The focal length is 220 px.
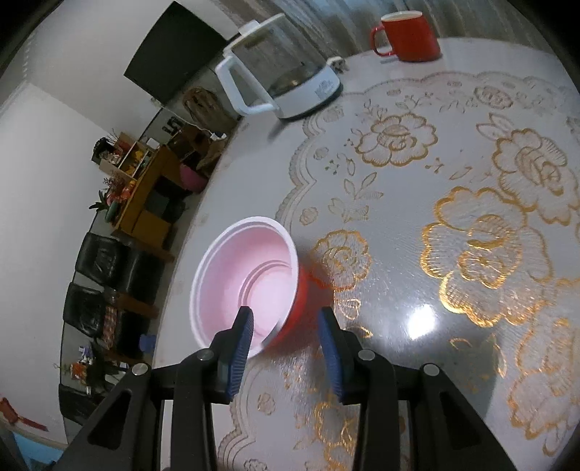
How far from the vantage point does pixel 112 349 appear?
1.633 metres

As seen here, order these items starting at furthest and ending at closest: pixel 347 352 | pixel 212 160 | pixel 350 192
pixel 212 160 > pixel 350 192 > pixel 347 352

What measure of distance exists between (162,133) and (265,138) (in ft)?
8.101

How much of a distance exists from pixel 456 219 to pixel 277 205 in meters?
0.188

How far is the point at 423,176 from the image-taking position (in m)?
0.160

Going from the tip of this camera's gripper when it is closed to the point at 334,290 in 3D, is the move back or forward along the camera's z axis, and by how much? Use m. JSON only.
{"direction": "forward", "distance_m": 0.044}

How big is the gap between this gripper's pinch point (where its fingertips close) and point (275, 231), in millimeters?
64

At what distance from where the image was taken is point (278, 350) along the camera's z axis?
0.179 m

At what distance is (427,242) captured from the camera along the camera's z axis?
0.140 meters

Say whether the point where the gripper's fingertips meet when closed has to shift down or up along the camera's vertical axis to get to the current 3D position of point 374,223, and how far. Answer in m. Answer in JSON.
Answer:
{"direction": "up", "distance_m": 0.061}

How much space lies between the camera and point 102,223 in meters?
2.016

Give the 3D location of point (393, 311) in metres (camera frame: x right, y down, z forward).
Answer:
(0.075, 0.041, 0.138)

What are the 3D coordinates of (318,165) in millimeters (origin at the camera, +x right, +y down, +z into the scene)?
(38, -102, 244)

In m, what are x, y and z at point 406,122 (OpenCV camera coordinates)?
(0.135, -0.145, 0.189)

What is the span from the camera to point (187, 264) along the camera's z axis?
331 mm

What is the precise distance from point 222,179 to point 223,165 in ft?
0.166

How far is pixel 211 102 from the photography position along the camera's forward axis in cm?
155.9

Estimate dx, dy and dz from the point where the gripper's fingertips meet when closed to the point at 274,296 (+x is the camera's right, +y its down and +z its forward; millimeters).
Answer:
(-11, 4, 74)

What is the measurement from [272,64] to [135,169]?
2845 mm

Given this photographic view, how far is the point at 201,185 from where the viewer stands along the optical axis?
7.919 feet

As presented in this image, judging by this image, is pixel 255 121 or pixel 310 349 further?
pixel 255 121

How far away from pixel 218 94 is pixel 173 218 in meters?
1.661

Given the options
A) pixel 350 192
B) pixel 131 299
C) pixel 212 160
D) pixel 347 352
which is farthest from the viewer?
pixel 131 299

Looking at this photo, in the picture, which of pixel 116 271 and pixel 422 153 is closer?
pixel 422 153

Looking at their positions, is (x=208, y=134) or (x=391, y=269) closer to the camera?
(x=391, y=269)

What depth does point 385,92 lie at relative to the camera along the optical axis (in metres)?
0.227

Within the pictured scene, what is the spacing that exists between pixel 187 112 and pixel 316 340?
2.332 meters
